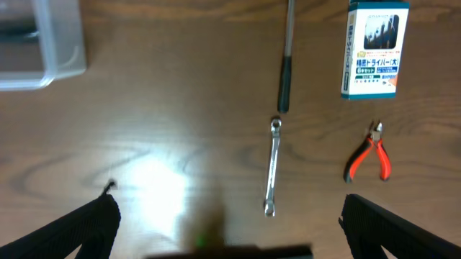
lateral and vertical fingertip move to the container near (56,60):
16 cm left / 4 cm up
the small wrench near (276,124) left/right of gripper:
right
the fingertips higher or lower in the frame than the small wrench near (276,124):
lower
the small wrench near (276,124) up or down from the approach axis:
down
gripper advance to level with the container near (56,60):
15 cm
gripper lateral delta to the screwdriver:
8 cm right
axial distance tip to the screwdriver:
26 cm
